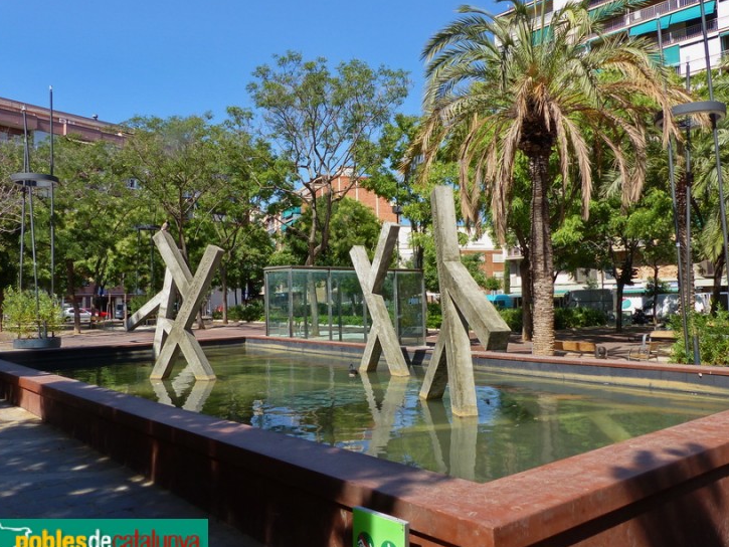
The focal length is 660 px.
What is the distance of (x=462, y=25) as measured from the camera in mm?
13665

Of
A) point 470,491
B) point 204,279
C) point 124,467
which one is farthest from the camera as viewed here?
point 204,279

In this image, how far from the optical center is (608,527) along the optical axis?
3196mm

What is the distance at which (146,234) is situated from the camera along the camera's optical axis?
39.2m

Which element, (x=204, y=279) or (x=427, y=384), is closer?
(x=427, y=384)

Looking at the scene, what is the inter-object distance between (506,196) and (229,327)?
24.6 m

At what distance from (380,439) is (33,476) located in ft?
10.3

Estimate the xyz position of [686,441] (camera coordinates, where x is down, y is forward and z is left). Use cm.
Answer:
(103, 401, -197)

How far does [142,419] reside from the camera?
543cm

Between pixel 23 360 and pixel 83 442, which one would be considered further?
pixel 23 360

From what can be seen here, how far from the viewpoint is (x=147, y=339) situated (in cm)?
2326

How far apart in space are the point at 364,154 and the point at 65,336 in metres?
14.9

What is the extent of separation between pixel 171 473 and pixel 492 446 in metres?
2.95

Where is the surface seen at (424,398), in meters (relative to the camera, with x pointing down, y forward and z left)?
(1.66, 8.75, -0.80)

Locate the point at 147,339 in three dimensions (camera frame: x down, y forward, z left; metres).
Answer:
(2.32, 23.26, 7.64)

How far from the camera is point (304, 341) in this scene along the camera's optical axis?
1752 cm

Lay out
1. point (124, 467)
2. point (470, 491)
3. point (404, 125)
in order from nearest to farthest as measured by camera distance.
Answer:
point (470, 491), point (124, 467), point (404, 125)

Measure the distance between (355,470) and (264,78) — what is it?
23143 millimetres

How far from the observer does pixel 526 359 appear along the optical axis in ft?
35.5

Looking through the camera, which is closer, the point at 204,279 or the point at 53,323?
the point at 204,279

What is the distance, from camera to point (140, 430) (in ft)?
18.2

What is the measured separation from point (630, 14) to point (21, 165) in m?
43.1

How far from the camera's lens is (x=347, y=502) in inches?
134
